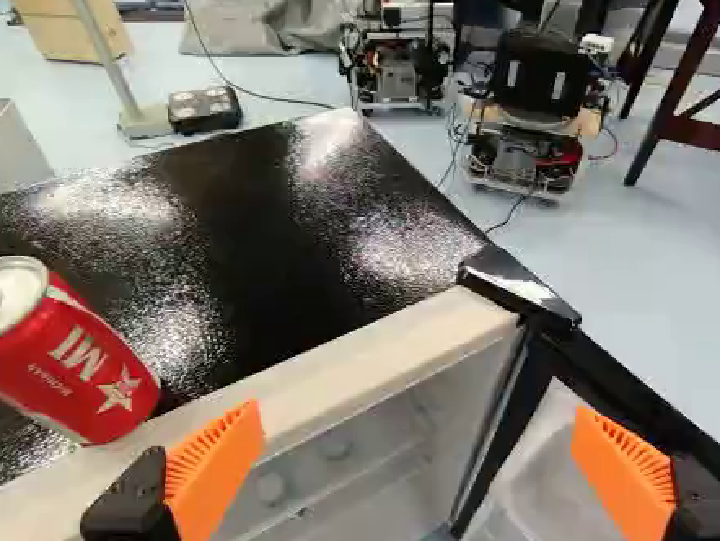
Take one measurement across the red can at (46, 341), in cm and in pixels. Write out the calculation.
Real span ≈ 6.2 cm
Edge pixels: (10, 403), (74, 294)
Span in pixels = √((74 − 10)² + (403 − 294)²) = 126 px
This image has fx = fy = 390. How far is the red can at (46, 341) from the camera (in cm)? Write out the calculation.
Distance = focal length × real span ÷ span in pixels = 390 × 6.2 ÷ 126 = 19.2 cm
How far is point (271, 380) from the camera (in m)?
0.262
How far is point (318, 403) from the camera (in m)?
0.252
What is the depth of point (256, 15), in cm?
279.2
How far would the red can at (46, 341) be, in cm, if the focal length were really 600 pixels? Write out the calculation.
Distance = focal length × real span ÷ span in pixels = 600 × 6.2 ÷ 126 = 29.5 cm
